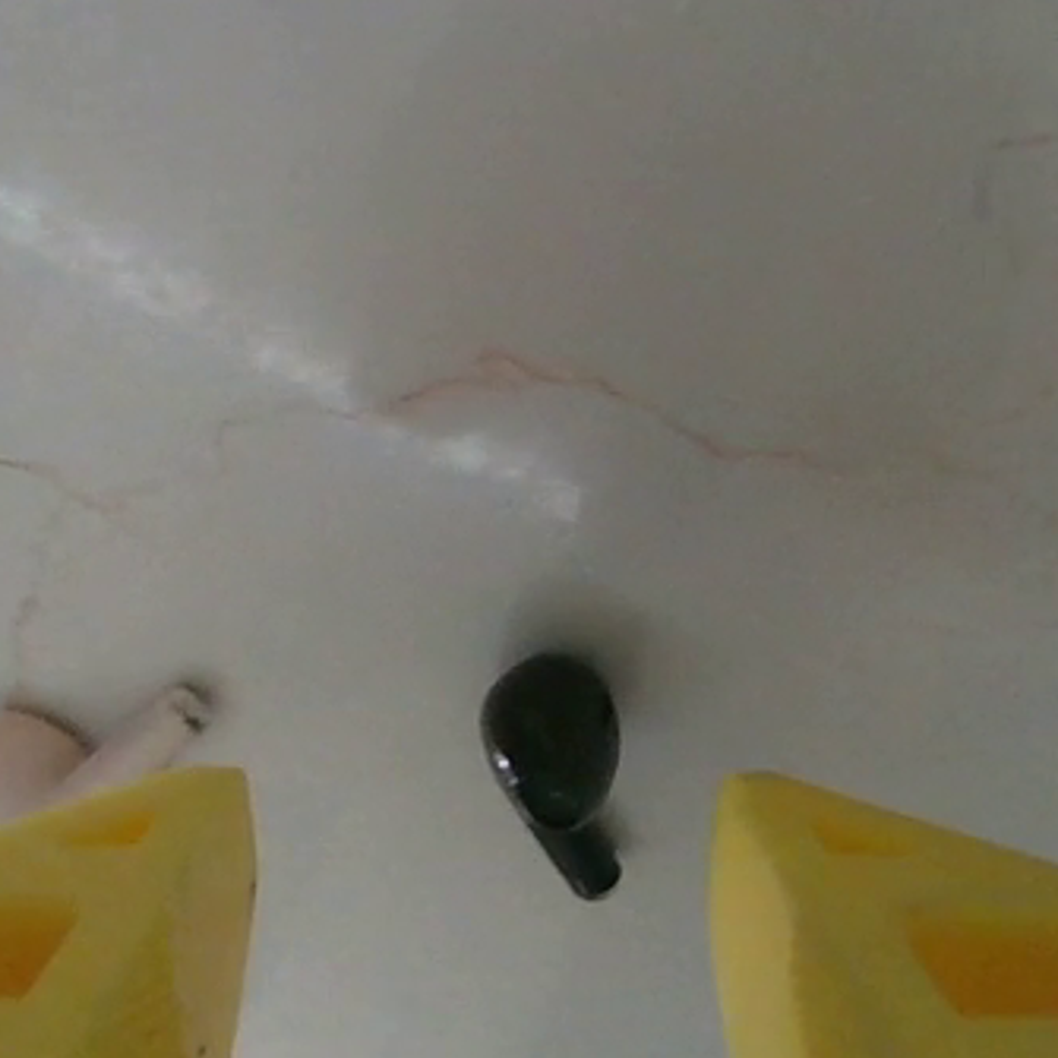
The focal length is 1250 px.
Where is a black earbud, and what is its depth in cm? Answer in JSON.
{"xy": [551, 715], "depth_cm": 11.6}
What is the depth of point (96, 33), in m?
0.104
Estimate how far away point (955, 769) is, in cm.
12.1
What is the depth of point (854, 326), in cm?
10.3
